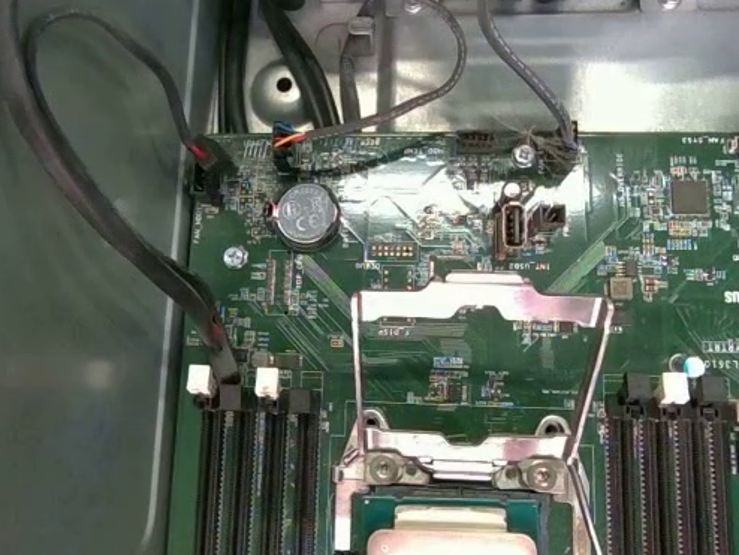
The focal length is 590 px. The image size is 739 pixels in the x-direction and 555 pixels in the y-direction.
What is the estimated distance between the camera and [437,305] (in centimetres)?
14.2

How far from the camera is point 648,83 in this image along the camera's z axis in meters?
0.212

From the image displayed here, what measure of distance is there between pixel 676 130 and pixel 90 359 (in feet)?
0.660

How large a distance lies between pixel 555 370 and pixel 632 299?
33 millimetres

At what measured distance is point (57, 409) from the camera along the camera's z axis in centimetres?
13.0

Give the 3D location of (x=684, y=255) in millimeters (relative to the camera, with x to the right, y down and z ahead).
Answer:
(99, -7, 188)

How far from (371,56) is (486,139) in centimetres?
6.1

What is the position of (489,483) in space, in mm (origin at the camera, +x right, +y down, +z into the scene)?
(35, 61, 175)

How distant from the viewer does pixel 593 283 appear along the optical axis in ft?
0.617

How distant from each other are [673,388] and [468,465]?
0.201 ft

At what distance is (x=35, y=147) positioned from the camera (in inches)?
4.16

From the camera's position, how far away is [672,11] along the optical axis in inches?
8.49

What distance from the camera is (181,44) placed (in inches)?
7.65

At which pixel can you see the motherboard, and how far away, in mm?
[715,253], 187 mm

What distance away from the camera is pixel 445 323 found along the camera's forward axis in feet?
0.617

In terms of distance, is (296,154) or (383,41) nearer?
(296,154)

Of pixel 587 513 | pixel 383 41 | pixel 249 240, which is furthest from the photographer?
pixel 383 41

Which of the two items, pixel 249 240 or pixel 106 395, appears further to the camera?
pixel 249 240
